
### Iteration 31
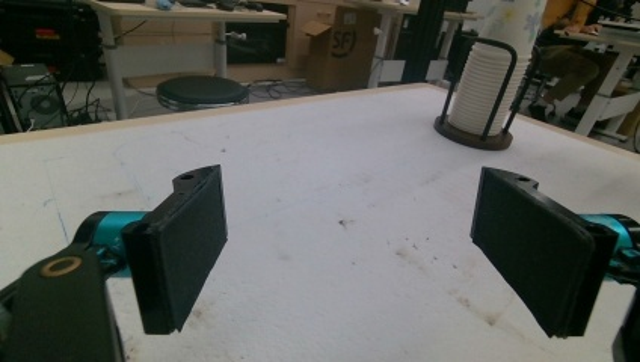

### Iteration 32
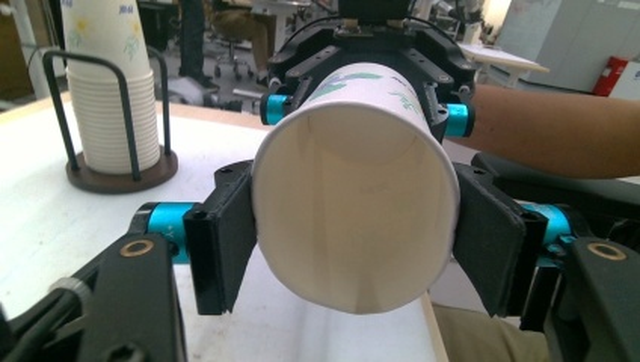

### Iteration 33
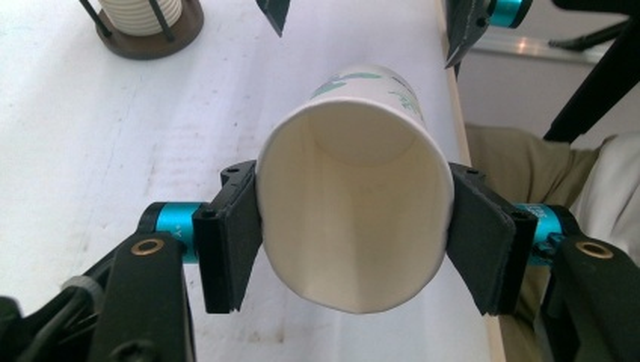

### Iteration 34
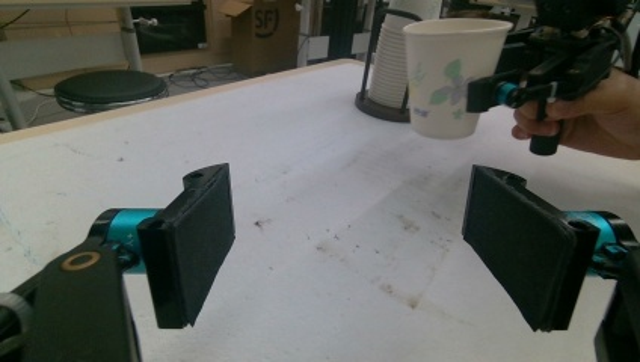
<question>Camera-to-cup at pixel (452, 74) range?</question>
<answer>The estimated depth of the cup at pixel (452, 74) from the camera is 23.5 centimeters.</answer>
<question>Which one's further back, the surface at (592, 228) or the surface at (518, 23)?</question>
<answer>Of the surface at (592, 228) and the surface at (518, 23), the more distant from the viewpoint is the surface at (518, 23).</answer>
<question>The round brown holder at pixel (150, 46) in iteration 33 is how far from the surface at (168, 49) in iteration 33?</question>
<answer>The 3D distance between the surface at (168, 49) in iteration 33 and the round brown holder at pixel (150, 46) in iteration 33 comes to 1.7 centimeters.</answer>
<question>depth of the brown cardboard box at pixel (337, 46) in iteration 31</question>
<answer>The depth at the brown cardboard box at pixel (337, 46) in iteration 31 is 253.6 centimeters.</answer>
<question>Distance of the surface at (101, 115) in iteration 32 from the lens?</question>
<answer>Seen from the camera, the surface at (101, 115) in iteration 32 lies at a depth of 30.3 centimeters.</answer>
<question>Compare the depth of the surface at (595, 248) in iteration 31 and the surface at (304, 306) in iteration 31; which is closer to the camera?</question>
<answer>Comparing the surface at (595, 248) in iteration 31 with the surface at (304, 306) in iteration 31, the nearer to the camera is the surface at (595, 248) in iteration 31.</answer>
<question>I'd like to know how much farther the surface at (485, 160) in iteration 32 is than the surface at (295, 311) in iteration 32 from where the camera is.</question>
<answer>The difference in camera distance, the surface at (485, 160) in iteration 32 minus the surface at (295, 311) in iteration 32, is 15.7 centimeters.</answer>
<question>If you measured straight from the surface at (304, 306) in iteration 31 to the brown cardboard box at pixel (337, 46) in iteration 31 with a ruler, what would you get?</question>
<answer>Straight-line distance, the surface at (304, 306) in iteration 31 to the brown cardboard box at pixel (337, 46) in iteration 31: 260.3 centimeters.</answer>
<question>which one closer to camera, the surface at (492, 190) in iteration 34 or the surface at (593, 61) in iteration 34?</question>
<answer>Between the surface at (593, 61) in iteration 34 and the surface at (492, 190) in iteration 34, the nearer to the camera turns out to be the surface at (492, 190) in iteration 34.</answer>
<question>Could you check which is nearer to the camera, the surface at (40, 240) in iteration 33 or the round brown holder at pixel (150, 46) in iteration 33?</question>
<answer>Of the surface at (40, 240) in iteration 33 and the round brown holder at pixel (150, 46) in iteration 33, nearest the camera position is the surface at (40, 240) in iteration 33.</answer>
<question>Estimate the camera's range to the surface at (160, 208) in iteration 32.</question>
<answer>The estimated depth of the surface at (160, 208) in iteration 32 from the camera is 8.5 centimeters.</answer>
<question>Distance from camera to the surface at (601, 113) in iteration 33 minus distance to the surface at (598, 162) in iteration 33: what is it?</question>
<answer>How much farther the surface at (601, 113) in iteration 33 is than the surface at (598, 162) in iteration 33 from the camera: 11.8 centimeters.</answer>
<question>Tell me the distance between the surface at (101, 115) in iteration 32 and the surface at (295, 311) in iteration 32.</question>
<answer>The real-world distance between the surface at (101, 115) in iteration 32 and the surface at (295, 311) in iteration 32 is approximately 25.1 centimeters.</answer>
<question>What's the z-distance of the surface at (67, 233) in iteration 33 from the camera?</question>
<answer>Seen from the camera, the surface at (67, 233) in iteration 33 lies at a depth of 25.1 centimeters.</answer>
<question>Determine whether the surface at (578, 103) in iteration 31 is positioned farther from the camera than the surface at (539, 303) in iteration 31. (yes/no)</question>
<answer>Yes</answer>
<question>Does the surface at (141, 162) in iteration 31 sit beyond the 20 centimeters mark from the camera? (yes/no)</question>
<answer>Yes</answer>
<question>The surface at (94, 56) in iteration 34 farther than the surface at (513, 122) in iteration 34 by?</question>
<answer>Taking the surface at (513, 122) in iteration 34 as the reference, the surface at (94, 56) in iteration 34 is farther away by 121.9 centimeters.</answer>
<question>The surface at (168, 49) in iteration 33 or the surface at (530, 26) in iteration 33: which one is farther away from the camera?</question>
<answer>Of the surface at (168, 49) in iteration 33 and the surface at (530, 26) in iteration 33, the more distant from the viewpoint is the surface at (530, 26) in iteration 33.</answer>
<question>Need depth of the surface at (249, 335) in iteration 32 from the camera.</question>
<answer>The distance from the camera to the surface at (249, 335) in iteration 32 is 21.4 centimeters.</answer>
